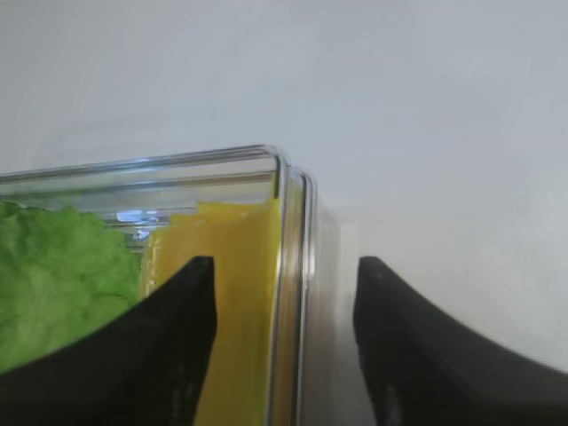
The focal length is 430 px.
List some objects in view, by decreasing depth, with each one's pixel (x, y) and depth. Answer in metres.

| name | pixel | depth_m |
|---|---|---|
| green lettuce | [65, 274] | 0.220 |
| clear plastic container | [138, 197] | 0.204 |

